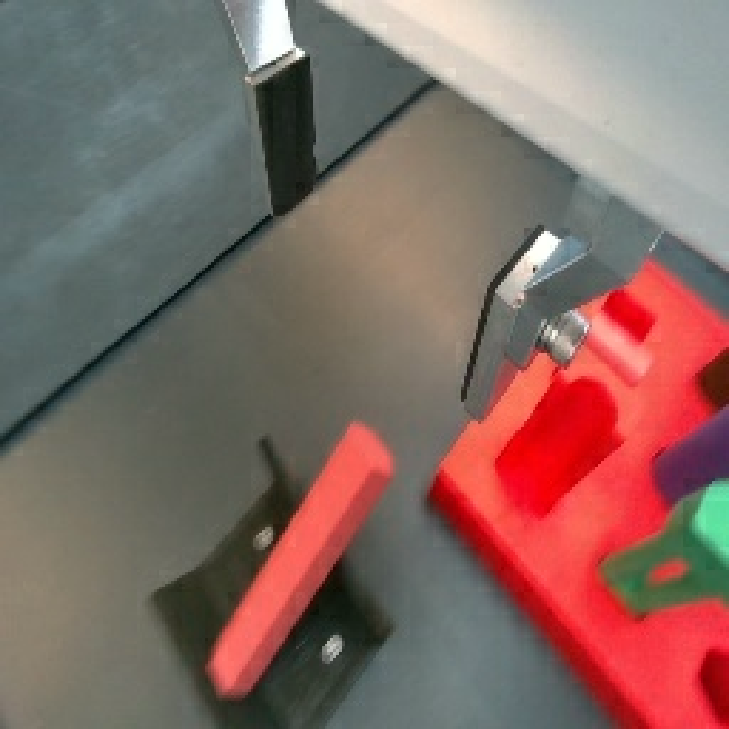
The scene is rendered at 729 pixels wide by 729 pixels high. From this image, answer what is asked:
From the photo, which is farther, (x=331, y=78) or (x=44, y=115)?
(x=331, y=78)

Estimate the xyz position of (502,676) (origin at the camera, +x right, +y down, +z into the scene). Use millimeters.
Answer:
(101, 162, 306)

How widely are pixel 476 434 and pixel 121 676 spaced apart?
0.910 ft

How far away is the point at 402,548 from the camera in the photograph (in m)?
0.335

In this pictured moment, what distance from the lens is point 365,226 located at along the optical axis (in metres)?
0.443

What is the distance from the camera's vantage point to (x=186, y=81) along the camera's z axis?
0.391 m

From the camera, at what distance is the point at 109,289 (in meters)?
0.379

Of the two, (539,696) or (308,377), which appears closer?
(539,696)

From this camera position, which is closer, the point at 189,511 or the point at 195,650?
the point at 195,650

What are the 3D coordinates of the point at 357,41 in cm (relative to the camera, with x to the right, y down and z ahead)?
(0.1, -25.4, 46.3)

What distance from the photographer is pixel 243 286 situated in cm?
41.6

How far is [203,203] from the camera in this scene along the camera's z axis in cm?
40.7

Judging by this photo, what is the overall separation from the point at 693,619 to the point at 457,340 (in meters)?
0.219

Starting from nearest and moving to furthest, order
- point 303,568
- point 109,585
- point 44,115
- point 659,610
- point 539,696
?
point 303,568, point 659,610, point 539,696, point 109,585, point 44,115

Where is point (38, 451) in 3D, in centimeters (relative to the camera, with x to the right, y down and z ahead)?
(-25.9, 5.3, 35.8)

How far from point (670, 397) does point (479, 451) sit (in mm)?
150

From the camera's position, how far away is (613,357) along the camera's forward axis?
281 mm

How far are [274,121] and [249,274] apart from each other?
0.957 feet

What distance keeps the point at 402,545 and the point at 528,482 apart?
10.0cm

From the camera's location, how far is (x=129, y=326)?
39.0cm

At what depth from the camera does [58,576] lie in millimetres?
325

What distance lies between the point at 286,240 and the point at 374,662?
0.289 m

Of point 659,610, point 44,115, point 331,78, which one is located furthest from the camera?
point 331,78
